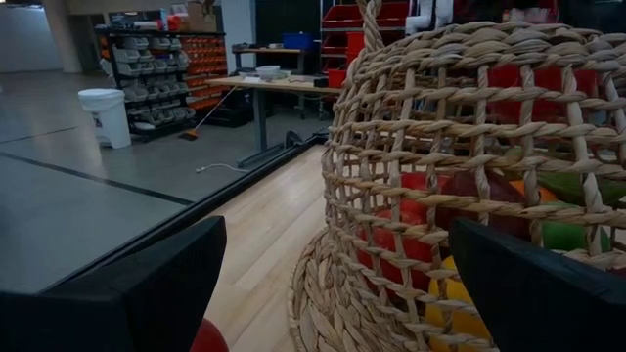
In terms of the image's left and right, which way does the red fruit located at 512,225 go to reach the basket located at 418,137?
Left.
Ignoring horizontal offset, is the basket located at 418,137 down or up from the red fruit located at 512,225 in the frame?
Up.
